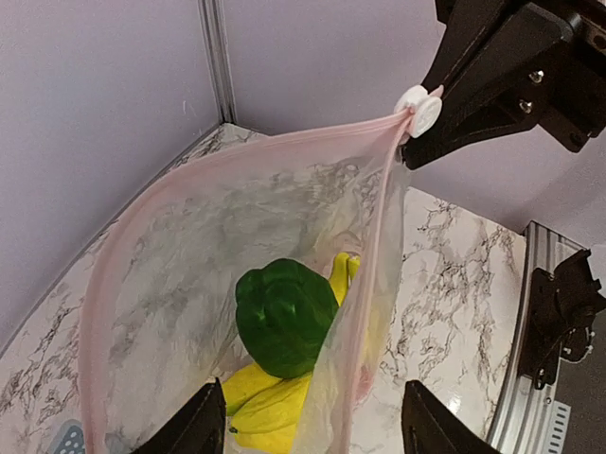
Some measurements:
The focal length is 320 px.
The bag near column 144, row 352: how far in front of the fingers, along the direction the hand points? 213 mm
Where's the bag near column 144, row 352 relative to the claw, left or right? left
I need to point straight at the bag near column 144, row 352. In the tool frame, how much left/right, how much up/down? 227 mm left, 219 mm down
